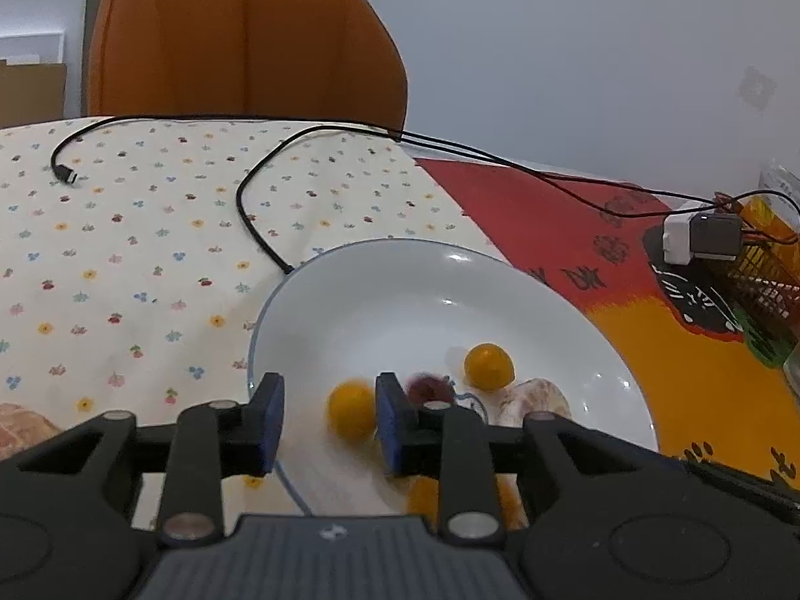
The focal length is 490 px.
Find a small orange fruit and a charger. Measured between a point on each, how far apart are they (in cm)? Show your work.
Small orange fruit: pixel (352, 412), depth ≈ 18.8 cm
Charger: pixel (699, 236), depth ≈ 41.4 cm
Difference in the image plane ≈ 40.1 cm
Depth difference = 41.4 − 18.8 = 22.6 cm
Straight-line distance = √(difference in the image plane² + depth difference²) = √(40.1² + 22.6²) = 46.0 cm
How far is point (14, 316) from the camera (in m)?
0.201
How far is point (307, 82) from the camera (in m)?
0.611
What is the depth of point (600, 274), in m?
0.382
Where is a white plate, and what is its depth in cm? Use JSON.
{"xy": [402, 291], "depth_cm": 25.7}
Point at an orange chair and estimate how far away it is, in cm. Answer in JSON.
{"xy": [240, 37], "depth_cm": 53.7}
